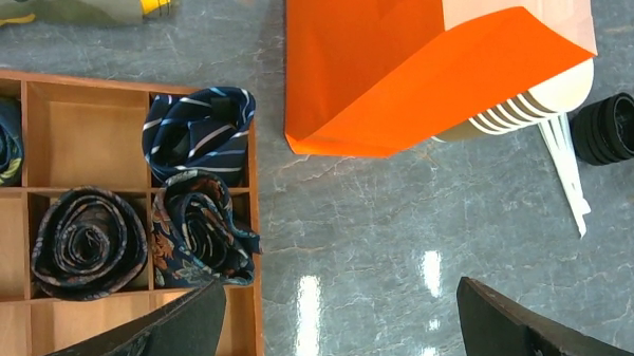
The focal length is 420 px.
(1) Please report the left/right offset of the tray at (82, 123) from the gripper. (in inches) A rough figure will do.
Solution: 9 to the left
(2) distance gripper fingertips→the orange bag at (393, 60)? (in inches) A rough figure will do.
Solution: 6
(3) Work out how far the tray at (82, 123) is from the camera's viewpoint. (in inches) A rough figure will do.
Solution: 14
